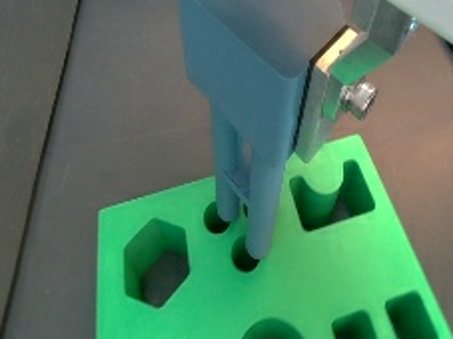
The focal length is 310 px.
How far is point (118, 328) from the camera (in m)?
0.21
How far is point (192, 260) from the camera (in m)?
0.23
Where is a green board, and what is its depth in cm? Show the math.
Pixel: (342, 282)
Endpoints: (98, 268), (420, 268)
Size in the image = 420 - 98 = 322 px
Physical size ≈ 23.5 cm
Distance from the camera = focal length · physical size / size in the image = 310 · 23.5 / 322 = 22.6 cm
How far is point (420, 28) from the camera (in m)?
0.41
